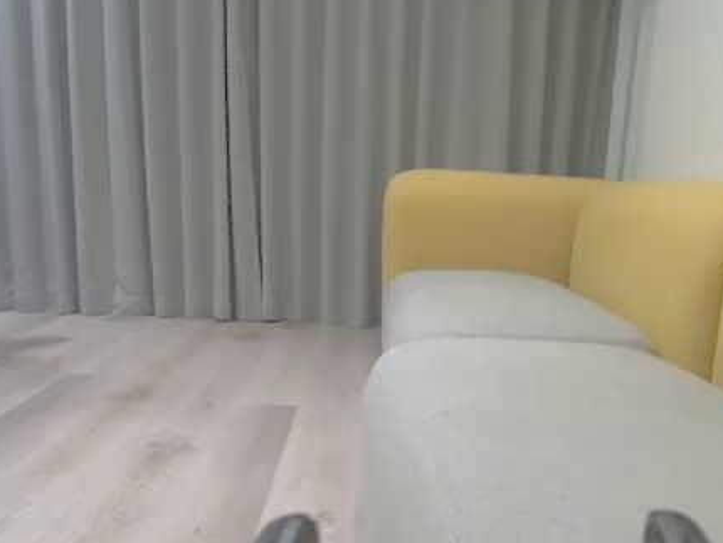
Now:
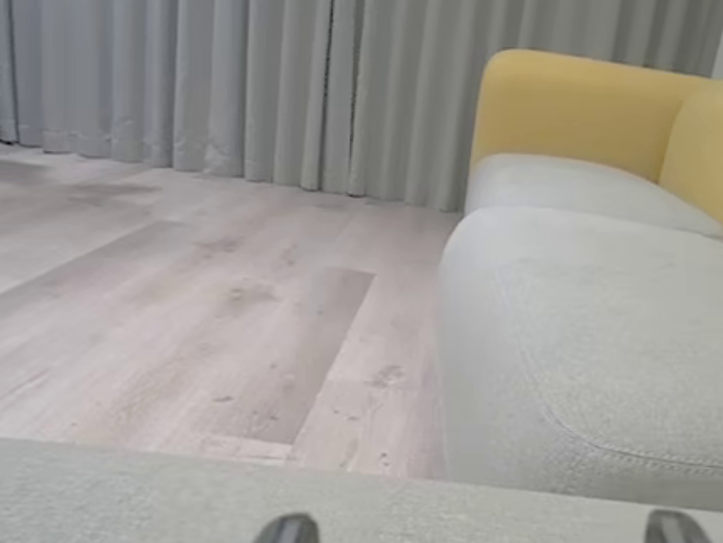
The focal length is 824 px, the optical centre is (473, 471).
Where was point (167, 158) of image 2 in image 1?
[74, 304]
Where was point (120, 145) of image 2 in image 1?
[23, 296]
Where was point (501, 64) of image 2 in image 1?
[402, 185]
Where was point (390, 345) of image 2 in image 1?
[320, 488]
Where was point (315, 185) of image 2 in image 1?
[228, 315]
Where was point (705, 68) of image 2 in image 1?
[598, 166]
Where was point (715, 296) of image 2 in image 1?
[648, 436]
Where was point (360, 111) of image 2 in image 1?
[267, 239]
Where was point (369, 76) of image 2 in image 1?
[272, 205]
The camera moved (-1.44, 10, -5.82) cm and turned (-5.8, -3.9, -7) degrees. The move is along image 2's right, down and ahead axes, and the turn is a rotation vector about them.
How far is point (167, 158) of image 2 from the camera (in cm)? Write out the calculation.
Same point in image 1: (74, 304)
Lens distortion: small
Without the rotation = (74, 304) rotated by (5.8, 3.9, 7) degrees = (159, 177)
Shift in y = 177 − 158 = 19 px
Pixels from centre = 177 − 471 = -294 px
Depth = (focal length × move down − pixels from centre × move ahead) ÷ shift = (824 × 10 − (-294) × (-5.82)) ÷ 19 = (8240 − 1711.08) ÷ 19 = 6528.92 ÷ 19 = 343.6 cm
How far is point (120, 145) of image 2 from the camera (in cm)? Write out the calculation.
Same point in image 1: (23, 296)
Lens distortion: small
Without the rotation = (23, 296) rotated by (5.8, 3.9, 7) degrees = (110, 164)
Shift in y = 164 − 145 = 19 px
Pixels from centre = 164 − 471 = -307 px
Depth = (focal length × move down − pixels from centre × move ahead) ÷ shift = (824 × 10 − (-307) × (-5.82)) ÷ 19 = (8240 − 1786.74) ÷ 19 = 6453.26 ÷ 19 = 339.6 cm
